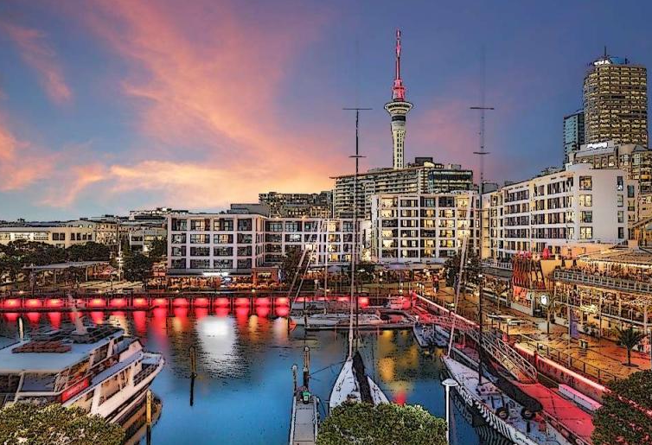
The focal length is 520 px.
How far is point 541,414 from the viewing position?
2679 centimetres

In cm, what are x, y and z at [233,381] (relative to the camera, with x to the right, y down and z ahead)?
(-689, 1191, 3925)

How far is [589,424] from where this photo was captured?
86.5 feet

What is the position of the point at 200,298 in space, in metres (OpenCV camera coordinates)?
(-17.09, 10.36, 71.51)

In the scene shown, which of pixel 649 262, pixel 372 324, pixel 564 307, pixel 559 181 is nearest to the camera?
pixel 649 262

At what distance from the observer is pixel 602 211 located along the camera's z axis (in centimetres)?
6515

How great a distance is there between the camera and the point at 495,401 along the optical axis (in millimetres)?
30061

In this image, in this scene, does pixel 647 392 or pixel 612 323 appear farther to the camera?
pixel 612 323

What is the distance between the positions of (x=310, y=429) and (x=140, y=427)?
11.5 m

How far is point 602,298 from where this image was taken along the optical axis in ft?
140

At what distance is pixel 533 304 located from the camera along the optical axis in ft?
172

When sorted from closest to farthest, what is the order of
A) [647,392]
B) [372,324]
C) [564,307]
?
[647,392] → [564,307] → [372,324]

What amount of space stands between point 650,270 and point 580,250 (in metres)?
13.8

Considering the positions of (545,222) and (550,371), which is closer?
(550,371)

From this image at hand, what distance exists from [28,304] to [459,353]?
56.2m

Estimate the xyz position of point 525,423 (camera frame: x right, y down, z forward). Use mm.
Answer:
(10135, 10252, 26382)

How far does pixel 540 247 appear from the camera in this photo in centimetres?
7345

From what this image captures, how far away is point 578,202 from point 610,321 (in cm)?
2727

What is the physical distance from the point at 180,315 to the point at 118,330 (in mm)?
30837

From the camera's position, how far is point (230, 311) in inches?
2698

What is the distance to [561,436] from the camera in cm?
2450

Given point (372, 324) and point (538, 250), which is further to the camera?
point (538, 250)

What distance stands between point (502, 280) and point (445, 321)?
1671cm
